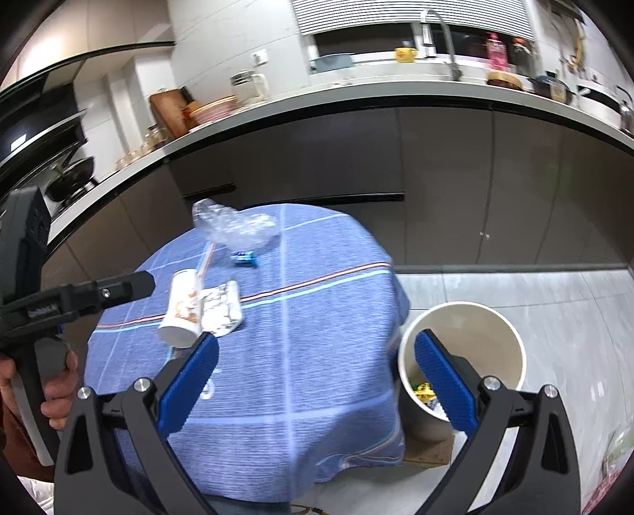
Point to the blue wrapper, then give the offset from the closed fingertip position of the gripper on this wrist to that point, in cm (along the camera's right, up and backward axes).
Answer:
(245, 258), offset (-11.4, 4.4, -23.9)

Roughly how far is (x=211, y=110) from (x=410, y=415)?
147.6 centimetres

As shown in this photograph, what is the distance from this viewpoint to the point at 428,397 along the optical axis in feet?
1.185

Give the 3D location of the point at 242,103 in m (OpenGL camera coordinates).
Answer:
(-0.408, 0.869, -1.075)

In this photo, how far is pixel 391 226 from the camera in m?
0.919

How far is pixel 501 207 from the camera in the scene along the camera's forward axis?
0.717m

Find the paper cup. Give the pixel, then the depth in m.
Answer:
[184, 307], 0.251 m

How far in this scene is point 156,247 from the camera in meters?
0.935

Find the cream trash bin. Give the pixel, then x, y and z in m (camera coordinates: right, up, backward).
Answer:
[462, 313], at (0.235, -0.081, -0.342)

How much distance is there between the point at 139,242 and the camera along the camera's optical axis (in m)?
0.843

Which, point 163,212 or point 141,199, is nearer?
point 141,199

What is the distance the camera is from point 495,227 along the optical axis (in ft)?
2.554

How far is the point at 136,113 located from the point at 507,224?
2.110 metres

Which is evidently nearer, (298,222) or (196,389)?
(196,389)

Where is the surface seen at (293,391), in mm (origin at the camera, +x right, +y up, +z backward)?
(-22, -116, -199)

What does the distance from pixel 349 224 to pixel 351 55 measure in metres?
1.247

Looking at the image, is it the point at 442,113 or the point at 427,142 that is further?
the point at 427,142

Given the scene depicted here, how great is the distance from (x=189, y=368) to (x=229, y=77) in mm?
1615

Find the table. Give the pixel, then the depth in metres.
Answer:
[301, 357], 0.229 metres

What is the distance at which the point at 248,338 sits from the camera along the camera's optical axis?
0.263 metres

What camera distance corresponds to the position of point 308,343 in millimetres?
240
